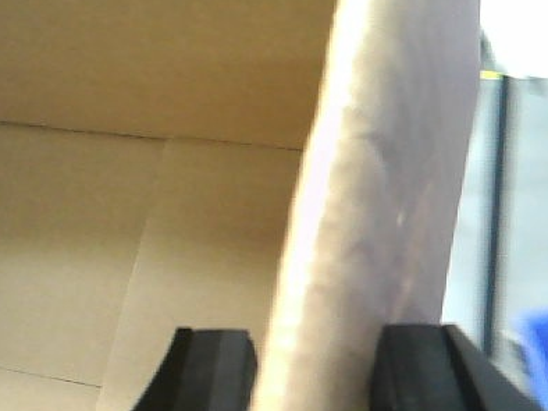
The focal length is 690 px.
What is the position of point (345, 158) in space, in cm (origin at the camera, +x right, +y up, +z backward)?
(0.9, 0.6, -8.6)

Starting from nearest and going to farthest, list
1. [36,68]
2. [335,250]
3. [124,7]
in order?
[335,250] < [124,7] < [36,68]

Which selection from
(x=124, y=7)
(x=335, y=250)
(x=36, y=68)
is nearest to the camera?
(x=335, y=250)

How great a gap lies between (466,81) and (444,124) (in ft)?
0.125

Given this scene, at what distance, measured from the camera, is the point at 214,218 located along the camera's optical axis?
1.125ft

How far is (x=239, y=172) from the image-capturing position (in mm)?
348

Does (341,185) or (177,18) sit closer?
(341,185)

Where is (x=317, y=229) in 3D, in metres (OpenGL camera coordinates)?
(0.005, -0.003, -0.083)

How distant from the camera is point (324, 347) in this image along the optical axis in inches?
3.26

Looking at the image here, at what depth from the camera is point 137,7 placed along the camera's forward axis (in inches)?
9.65

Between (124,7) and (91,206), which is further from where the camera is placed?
(91,206)

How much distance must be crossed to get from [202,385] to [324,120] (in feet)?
0.128

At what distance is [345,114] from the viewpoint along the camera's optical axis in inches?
3.45

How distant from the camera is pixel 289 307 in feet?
0.264

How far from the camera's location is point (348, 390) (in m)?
0.089

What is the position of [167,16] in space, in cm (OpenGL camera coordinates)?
(-3.8, 6.8, -24.7)

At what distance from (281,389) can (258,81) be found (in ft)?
0.732

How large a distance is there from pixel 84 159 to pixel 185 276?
9.0 cm

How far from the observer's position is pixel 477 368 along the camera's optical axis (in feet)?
0.303

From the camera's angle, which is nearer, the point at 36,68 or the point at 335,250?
the point at 335,250

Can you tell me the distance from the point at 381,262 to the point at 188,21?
17.6 centimetres

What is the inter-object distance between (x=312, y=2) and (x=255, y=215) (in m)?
0.137

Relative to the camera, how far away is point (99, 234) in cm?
35.6
